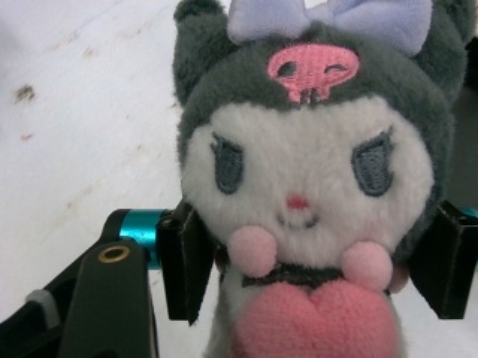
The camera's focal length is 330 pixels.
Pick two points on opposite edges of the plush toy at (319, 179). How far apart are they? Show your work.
True size ~ 5.1 cm
Edge pixels: (182, 179), (445, 179)
Size in pixels = 445 - 182 = 263 px
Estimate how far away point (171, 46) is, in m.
0.327
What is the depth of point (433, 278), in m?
0.078
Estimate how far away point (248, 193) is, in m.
0.057
